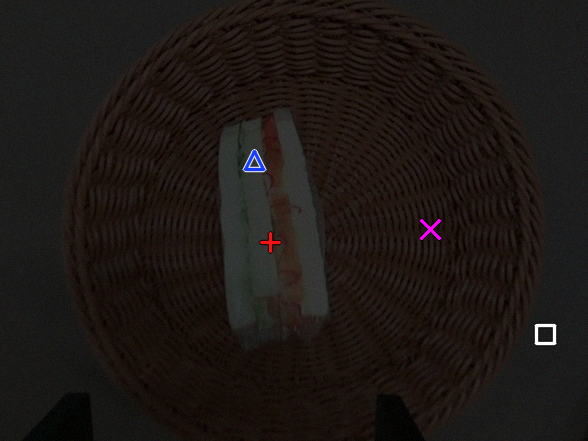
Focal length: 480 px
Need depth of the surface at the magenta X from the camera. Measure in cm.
33.7 cm.
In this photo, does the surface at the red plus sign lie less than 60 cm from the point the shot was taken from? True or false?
True.
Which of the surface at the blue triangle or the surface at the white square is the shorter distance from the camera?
The surface at the blue triangle.
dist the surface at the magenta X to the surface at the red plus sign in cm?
14.7 cm.
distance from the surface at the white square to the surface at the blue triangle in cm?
25.8 cm.
